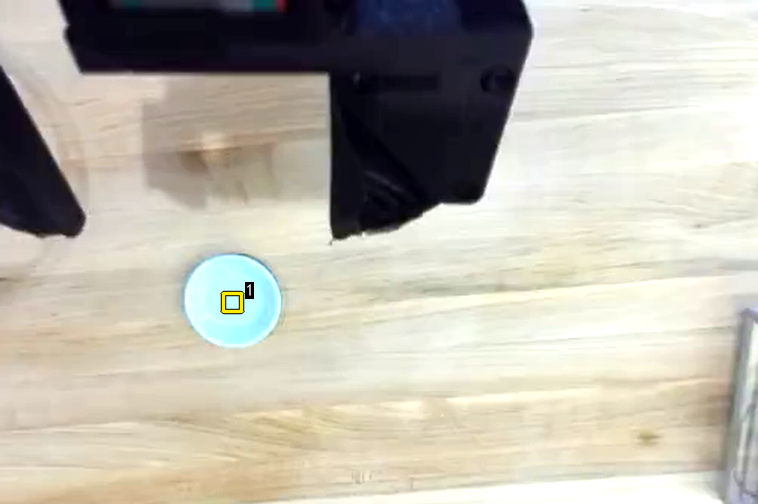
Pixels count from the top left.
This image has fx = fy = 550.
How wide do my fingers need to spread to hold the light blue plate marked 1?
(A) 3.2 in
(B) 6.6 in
(A)
